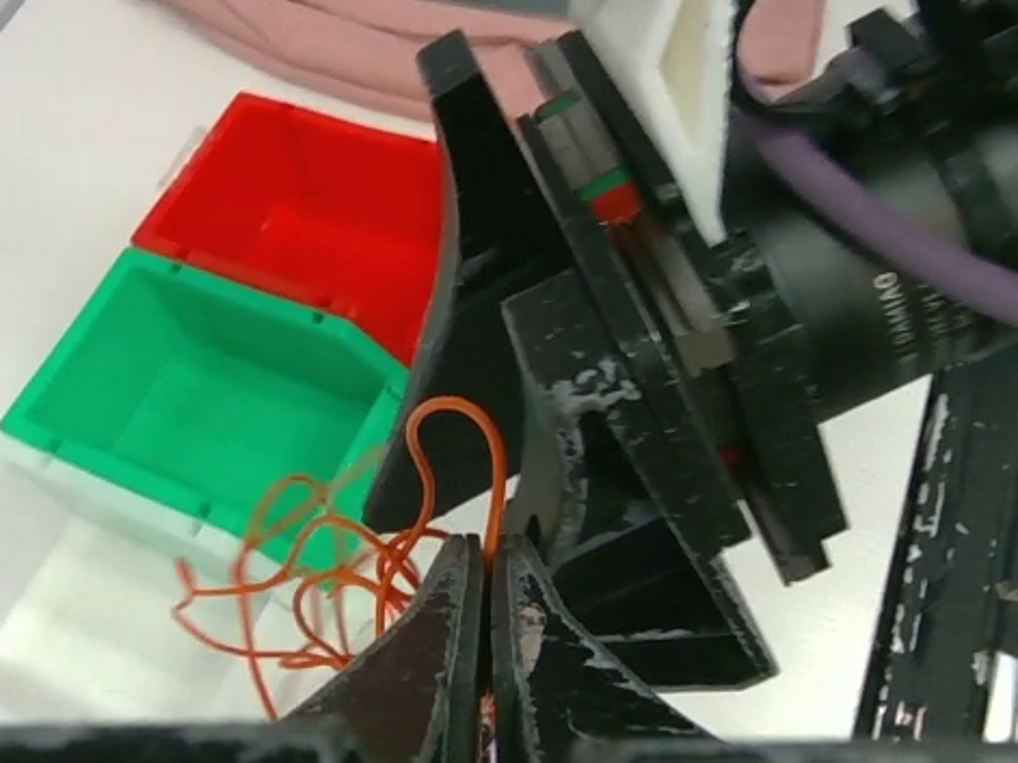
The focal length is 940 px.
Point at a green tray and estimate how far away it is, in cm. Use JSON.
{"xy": [208, 390], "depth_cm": 54.9}
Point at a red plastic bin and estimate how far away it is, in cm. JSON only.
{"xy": [299, 210], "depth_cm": 59.9}
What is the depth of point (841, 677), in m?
0.45
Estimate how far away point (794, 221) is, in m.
0.15
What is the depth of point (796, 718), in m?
0.45
